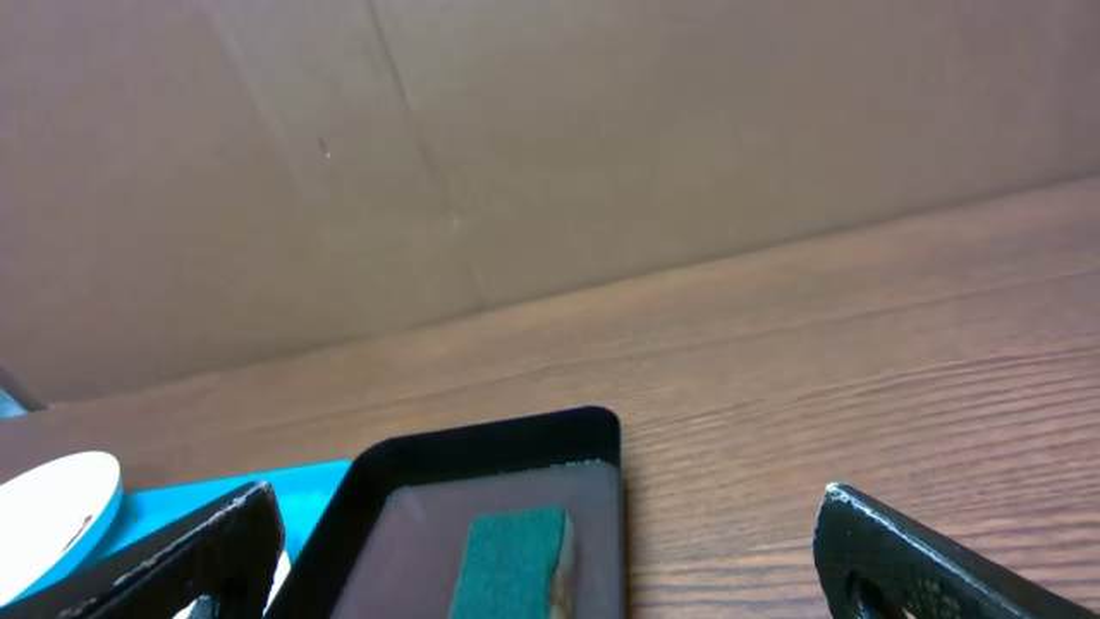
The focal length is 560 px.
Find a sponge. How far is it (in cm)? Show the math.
Position in the image: (513, 559)
Edge pixels: (461, 562), (564, 562)
Span in the image = 564 - 461 = 103 px
Real span ≈ 5.5 cm
Distance from the camera = focal length * real span / span in the image = 560 * 5.5 / 103 = 29.9 cm
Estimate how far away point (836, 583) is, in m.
0.088
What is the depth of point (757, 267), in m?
0.561
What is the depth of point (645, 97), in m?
0.539
